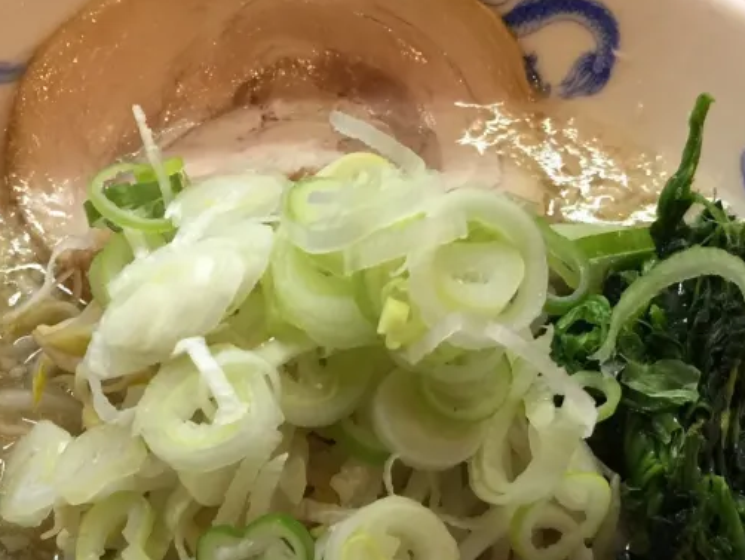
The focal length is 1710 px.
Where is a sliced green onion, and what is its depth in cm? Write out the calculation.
Location: (483, 265)
Opposite edges: (425, 320), (532, 217)
Size in pixels = sqrt((532 - 425)**2 + (320 - 217)**2) = 149 px
True size ~ 1.9 cm
Depth = focal length * true size / size in pixels = 1710 * 1.9 / 149 = 21.8 cm
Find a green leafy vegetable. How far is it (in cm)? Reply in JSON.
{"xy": [726, 412], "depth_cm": 24.7}
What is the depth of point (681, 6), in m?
0.27
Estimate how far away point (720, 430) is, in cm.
24.6
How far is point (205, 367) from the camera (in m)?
0.22
